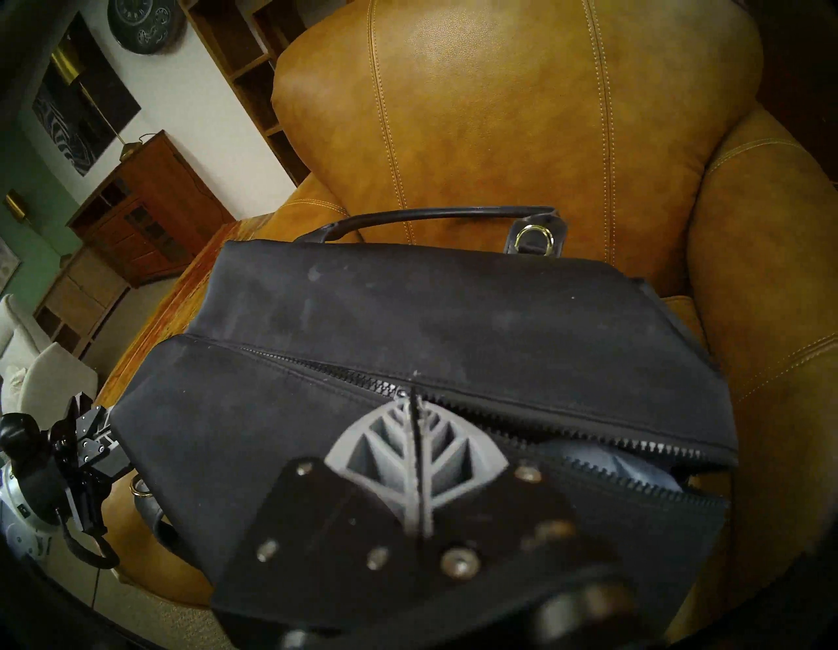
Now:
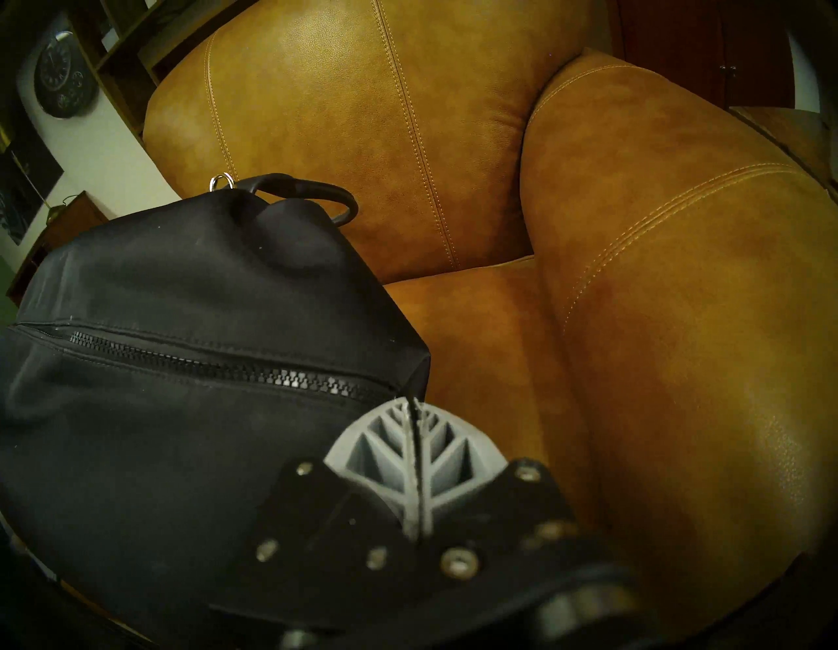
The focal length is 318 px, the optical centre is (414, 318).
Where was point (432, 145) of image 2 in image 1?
[624, 176]
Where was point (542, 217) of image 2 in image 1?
[731, 285]
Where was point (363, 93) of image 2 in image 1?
[564, 108]
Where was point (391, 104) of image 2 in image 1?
[592, 127]
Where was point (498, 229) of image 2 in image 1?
[661, 267]
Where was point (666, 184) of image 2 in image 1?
out of view
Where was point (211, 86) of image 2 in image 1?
[376, 59]
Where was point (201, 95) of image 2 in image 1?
[362, 68]
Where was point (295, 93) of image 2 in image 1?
[485, 92]
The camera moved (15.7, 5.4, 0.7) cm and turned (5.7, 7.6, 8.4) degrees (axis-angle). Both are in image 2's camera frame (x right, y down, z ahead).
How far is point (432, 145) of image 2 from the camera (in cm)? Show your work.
In image 1: (624, 176)
Lens distortion: too large to triangulate
Estimated depth ≈ 39.3 cm
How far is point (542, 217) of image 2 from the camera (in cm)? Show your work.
In image 1: (731, 285)
Lens distortion: too large to triangulate
Estimated depth ≈ 31.9 cm
